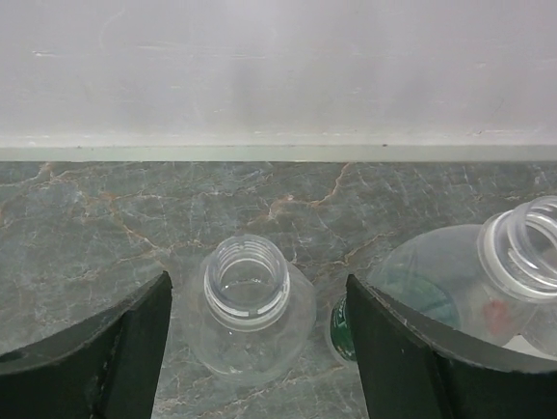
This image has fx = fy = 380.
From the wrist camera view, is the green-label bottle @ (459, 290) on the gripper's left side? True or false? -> false
